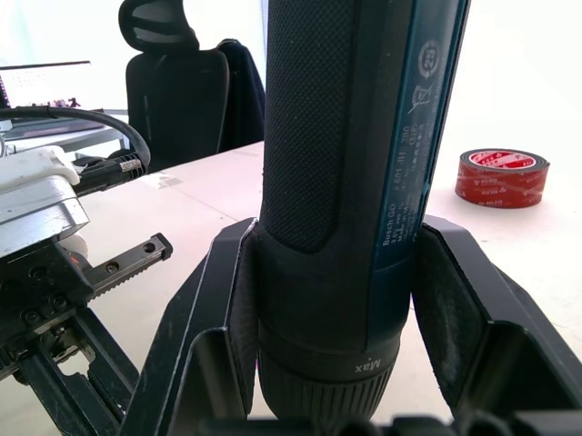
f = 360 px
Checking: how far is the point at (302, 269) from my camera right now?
7.2 cm

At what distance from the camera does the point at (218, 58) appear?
94.1 cm

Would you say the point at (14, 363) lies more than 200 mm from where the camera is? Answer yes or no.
no

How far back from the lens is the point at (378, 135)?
6.0 cm

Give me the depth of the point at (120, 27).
102.6 cm

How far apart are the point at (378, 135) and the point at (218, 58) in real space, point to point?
99.3 cm

